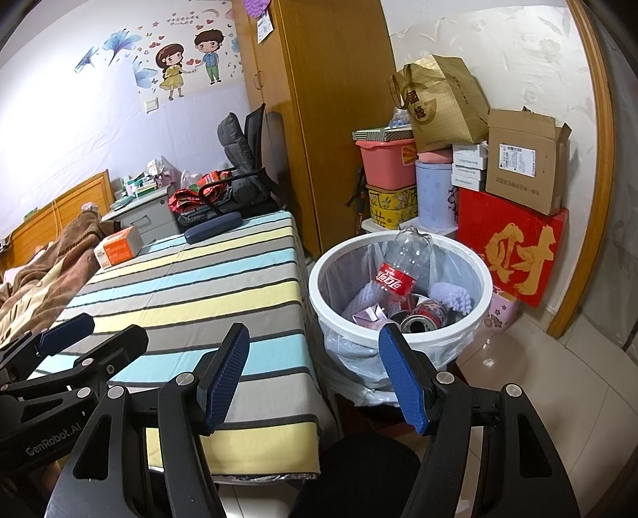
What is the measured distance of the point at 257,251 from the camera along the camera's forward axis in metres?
0.448

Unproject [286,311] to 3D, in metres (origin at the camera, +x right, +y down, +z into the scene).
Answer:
(-0.038, 0.062, 0.292)

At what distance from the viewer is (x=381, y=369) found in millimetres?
231

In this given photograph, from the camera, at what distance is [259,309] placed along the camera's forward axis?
302 mm

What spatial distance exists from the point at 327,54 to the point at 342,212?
72.3cm

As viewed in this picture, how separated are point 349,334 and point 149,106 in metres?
1.771

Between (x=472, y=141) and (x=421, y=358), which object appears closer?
(x=421, y=358)

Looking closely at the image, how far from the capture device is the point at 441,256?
36.7cm

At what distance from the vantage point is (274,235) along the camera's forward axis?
496 millimetres

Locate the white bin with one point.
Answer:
[449,347]

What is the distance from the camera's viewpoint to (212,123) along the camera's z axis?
54.09 inches

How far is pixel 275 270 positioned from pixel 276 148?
987mm

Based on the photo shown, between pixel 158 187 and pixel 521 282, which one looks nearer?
pixel 521 282

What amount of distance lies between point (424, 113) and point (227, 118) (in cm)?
74.3

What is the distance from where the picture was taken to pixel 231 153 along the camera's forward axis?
3.312ft

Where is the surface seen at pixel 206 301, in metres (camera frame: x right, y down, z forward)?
(-0.160, 0.060, 0.331)

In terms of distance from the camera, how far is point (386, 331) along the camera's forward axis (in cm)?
10.9

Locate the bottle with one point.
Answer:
[399,269]

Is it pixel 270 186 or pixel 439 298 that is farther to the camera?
pixel 270 186
